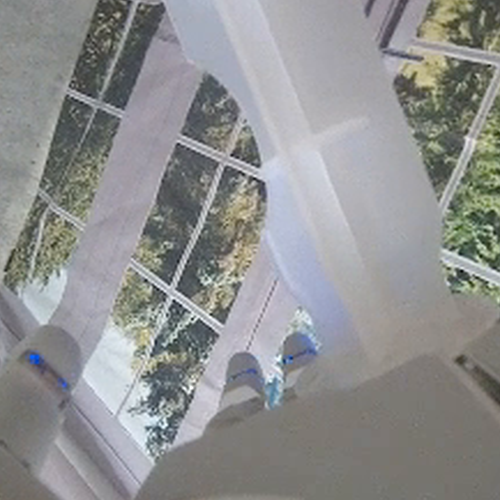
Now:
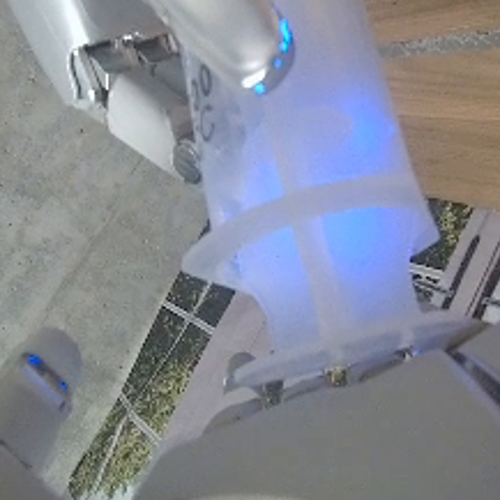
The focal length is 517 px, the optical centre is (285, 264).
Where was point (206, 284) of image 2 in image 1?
[109, 66]
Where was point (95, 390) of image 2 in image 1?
[10, 188]
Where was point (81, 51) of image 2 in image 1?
out of view
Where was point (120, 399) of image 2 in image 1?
[39, 195]
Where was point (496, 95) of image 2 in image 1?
out of view
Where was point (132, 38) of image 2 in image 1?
out of view
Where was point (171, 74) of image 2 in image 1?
out of view
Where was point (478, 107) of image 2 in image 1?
out of view
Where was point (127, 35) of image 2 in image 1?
out of view
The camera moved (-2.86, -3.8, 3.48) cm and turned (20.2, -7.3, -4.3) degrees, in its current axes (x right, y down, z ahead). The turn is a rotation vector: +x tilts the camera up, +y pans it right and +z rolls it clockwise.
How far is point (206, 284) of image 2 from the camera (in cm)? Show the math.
In image 1: (109, 66)
Lens distortion: small, but non-square pixels can throw off triangulation
Depth ~ 103.7 cm
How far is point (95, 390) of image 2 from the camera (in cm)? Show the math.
In image 1: (10, 188)
Lens distortion: small, but non-square pixels can throw off triangulation
Depth ~ 105.9 cm
